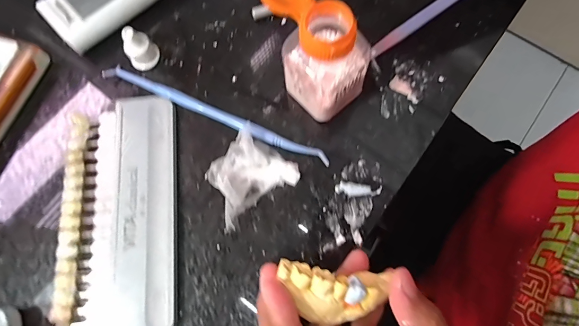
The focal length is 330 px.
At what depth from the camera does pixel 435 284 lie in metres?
0.427

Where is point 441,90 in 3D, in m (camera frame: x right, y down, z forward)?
(0.106, -0.050, 0.228)

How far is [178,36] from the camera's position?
252mm

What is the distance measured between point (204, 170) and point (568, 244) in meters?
0.280

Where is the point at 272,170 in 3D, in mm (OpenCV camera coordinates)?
(-11, 5, 216)

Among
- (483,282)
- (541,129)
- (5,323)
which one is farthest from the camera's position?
(541,129)

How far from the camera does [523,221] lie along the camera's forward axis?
33.7cm

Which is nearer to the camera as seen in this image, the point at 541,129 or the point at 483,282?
the point at 483,282

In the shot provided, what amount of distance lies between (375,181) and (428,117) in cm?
5.9

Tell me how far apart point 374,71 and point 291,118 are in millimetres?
69

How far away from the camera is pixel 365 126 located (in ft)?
0.735

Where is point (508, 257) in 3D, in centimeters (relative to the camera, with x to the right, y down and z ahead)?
(22.8, 9.8, 33.6)

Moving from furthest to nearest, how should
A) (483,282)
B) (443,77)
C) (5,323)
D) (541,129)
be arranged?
(541,129) > (483,282) > (443,77) > (5,323)

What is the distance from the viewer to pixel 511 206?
1.178 ft

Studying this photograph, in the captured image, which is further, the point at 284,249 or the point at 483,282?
the point at 483,282

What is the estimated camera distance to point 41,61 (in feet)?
0.808

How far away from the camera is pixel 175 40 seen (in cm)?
25.1

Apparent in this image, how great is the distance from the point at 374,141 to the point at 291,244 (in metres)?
0.086

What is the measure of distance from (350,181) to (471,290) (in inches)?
10.57

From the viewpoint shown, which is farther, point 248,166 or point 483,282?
point 483,282

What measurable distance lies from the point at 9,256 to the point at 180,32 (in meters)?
0.183

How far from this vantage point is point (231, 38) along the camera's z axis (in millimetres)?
250

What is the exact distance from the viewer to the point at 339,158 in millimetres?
218
